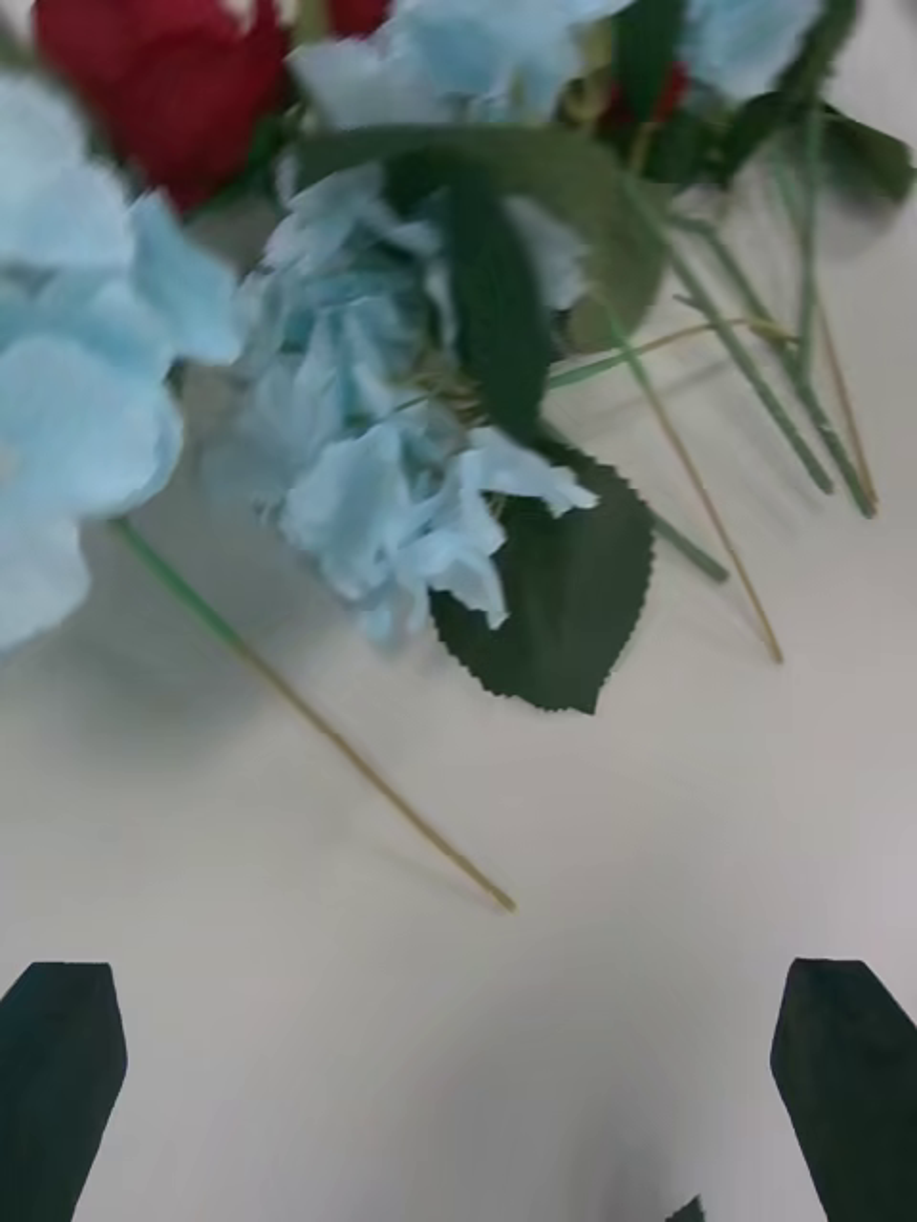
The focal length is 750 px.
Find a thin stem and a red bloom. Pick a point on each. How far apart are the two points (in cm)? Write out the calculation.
Thin stem: pixel (134, 541), depth ≈ 24.4 cm
Red bloom: pixel (190, 96), depth ≈ 22.7 cm
Difference across the image ≈ 13.8 cm
Depth difference = 24.4 − 22.7 = 1.7 cm
Straight-line distance = √(difference across the image² + depth difference²) = √(13.8² + 1.7²) = 13.9 cm
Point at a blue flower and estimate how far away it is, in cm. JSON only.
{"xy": [94, 312], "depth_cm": 14.2}
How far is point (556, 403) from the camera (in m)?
0.324
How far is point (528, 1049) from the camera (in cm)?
26.0
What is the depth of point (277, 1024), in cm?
23.3
